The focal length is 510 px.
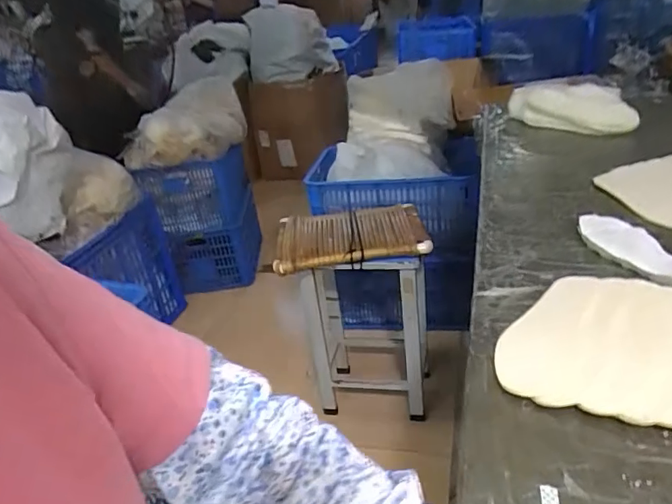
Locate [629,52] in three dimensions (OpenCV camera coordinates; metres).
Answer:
(0.893, -0.597, 1.572)

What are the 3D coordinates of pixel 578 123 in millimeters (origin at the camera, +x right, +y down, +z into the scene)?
(570, -296, 1204)

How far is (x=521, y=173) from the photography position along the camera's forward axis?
1.108 m

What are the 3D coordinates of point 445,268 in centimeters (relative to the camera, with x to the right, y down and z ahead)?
(37.3, 6.2, 170.0)

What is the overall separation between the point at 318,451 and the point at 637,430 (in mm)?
330

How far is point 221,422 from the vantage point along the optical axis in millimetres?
272

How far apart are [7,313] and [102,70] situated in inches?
84.78

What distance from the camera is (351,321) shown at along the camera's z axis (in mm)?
1908

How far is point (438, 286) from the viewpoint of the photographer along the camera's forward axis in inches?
68.02

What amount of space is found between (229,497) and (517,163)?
105.5 centimetres

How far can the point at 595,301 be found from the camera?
589 mm

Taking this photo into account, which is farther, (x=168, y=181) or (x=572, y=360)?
(x=168, y=181)

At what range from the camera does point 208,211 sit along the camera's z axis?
81.81 inches

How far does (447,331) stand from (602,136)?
33.25 inches

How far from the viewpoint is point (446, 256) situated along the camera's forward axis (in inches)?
65.77

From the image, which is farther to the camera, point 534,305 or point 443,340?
point 443,340

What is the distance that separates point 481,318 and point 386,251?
0.624 meters

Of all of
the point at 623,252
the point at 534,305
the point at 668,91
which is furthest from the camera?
the point at 668,91

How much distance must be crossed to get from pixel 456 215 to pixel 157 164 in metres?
1.126

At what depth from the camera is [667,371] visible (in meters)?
0.466

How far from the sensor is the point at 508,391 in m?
0.506

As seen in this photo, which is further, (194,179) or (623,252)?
(194,179)

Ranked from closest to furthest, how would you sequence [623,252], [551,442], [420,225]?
[551,442] < [623,252] < [420,225]
